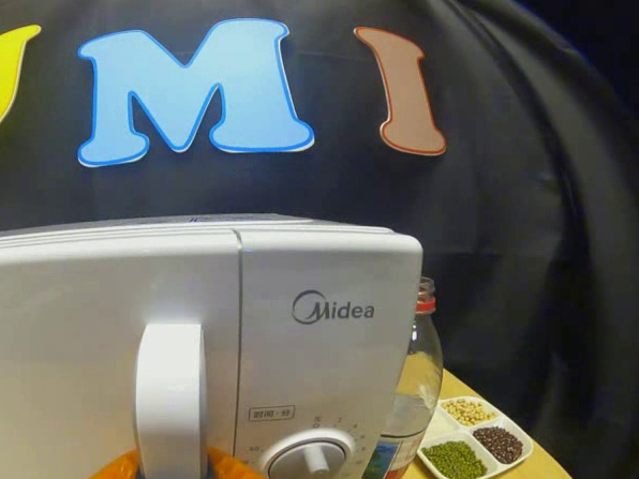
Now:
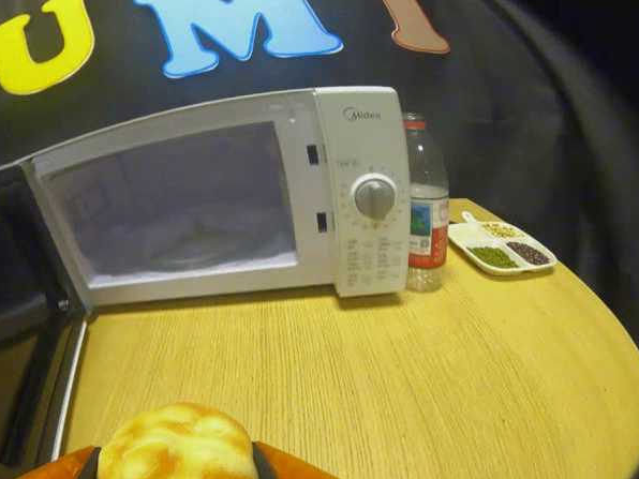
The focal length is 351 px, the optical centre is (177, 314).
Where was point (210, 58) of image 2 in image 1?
[139, 144]
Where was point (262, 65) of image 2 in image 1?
[200, 162]
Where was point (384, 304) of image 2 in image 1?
out of view
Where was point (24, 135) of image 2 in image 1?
out of view
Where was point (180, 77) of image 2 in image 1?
[95, 167]
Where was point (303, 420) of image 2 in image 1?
out of view
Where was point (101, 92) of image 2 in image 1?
[0, 171]
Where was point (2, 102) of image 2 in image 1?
out of view
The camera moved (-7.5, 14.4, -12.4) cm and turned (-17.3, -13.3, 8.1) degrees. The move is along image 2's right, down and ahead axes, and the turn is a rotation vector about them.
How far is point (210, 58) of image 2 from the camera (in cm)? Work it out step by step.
Match in image 1: (139, 144)
Lens distortion: too large to triangulate
Depth ≈ 48.1 cm
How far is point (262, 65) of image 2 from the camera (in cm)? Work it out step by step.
Match in image 1: (200, 162)
Lens distortion: too large to triangulate
Depth ≈ 46.6 cm
